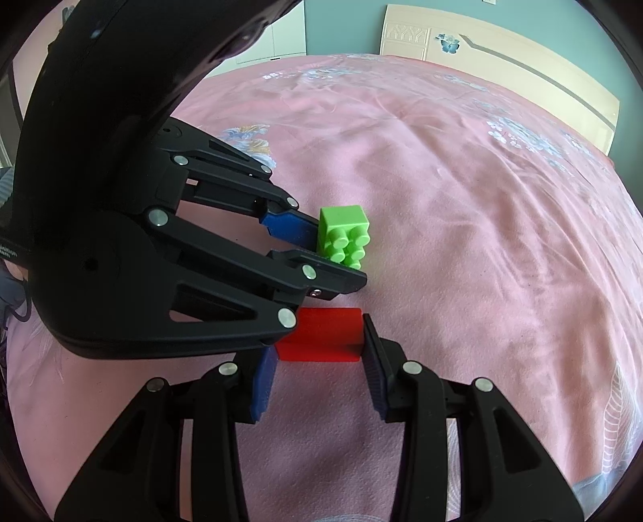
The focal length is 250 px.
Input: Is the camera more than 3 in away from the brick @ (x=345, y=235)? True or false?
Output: true
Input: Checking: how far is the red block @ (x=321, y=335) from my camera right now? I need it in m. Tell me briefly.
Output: The red block @ (x=321, y=335) is at a depth of 0.103 m.
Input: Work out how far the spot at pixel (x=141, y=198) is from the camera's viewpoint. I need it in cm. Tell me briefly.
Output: The spot at pixel (x=141, y=198) is at a depth of 6.1 cm.
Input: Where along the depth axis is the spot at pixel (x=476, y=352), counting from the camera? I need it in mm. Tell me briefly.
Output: Looking through the camera, the spot at pixel (x=476, y=352) is about 100 mm away.
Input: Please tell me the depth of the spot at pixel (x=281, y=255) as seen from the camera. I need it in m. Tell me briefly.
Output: The estimated depth of the spot at pixel (x=281, y=255) from the camera is 0.101 m.
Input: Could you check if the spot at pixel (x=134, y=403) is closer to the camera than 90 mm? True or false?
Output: true
